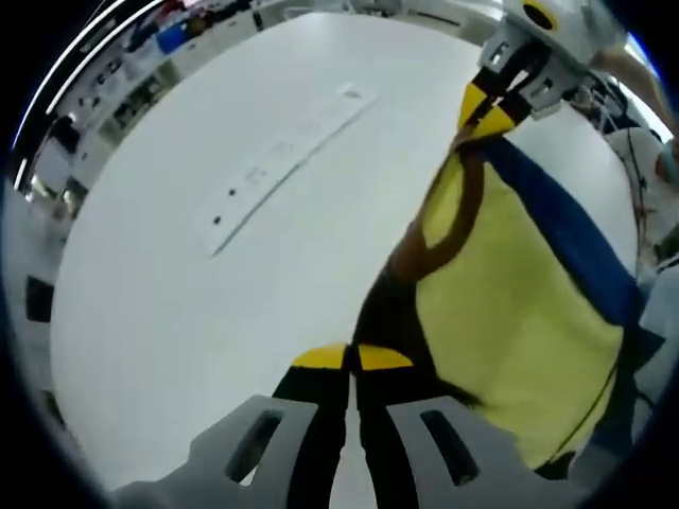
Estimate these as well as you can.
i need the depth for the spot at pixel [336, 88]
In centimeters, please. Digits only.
26.2

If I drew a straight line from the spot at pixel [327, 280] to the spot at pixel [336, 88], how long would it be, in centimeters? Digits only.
26.7

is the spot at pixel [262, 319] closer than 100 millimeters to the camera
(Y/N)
N

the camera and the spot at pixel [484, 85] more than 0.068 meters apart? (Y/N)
Y

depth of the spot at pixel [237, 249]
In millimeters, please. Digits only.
192

